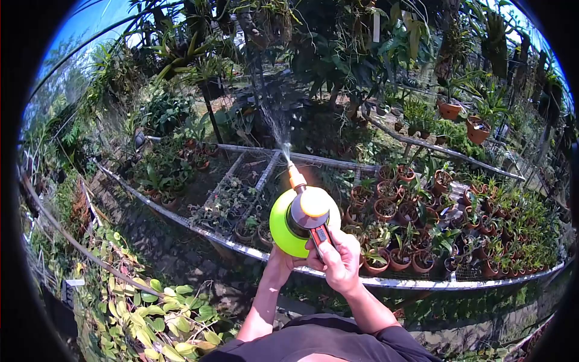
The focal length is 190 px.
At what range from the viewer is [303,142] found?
7.573ft

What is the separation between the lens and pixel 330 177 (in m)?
1.551

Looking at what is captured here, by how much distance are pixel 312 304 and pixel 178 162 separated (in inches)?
64.91

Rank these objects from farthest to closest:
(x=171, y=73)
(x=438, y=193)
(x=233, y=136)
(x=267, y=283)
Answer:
(x=233, y=136) > (x=438, y=193) > (x=171, y=73) > (x=267, y=283)

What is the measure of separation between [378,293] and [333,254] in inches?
57.32

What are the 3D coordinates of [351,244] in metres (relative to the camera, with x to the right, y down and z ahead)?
(0.072, 0.082, 0.244)

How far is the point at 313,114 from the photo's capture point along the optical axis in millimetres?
2305

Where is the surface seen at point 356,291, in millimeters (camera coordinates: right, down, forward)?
(91, 171, 255)

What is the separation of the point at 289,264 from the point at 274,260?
0.078m

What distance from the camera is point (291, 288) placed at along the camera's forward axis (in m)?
1.297

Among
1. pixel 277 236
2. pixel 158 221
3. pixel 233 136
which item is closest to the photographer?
pixel 277 236

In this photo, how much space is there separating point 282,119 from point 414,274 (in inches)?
78.84

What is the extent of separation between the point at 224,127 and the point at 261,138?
871 mm

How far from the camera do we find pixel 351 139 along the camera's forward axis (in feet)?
7.628

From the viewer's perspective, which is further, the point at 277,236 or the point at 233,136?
the point at 233,136

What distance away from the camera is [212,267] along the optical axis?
1395 millimetres

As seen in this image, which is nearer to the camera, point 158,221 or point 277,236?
point 277,236

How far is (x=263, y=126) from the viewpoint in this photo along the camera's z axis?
2.025m

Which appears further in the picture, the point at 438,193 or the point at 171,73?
the point at 438,193

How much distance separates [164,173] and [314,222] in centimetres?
164.2

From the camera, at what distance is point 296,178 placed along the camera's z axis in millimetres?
262

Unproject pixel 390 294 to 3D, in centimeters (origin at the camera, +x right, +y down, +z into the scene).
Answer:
(78.6, 95.2, 126.6)

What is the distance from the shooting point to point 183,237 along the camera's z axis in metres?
1.583
